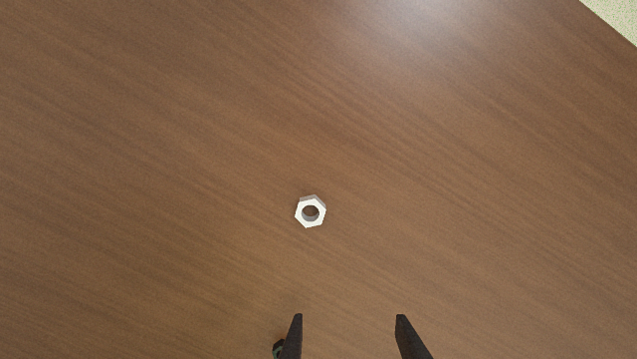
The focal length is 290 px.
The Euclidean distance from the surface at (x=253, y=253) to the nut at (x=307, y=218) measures 4.3 centimetres.
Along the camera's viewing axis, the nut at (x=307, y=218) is 17.3 centimetres out.
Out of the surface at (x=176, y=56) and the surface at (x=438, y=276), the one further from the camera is the surface at (x=438, y=276).
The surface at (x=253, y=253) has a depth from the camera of 18.3 centimetres.
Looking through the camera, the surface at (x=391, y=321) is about 19.7 centimetres away.
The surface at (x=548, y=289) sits 19.2 centimetres from the camera.
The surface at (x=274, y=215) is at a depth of 17.7 centimetres.
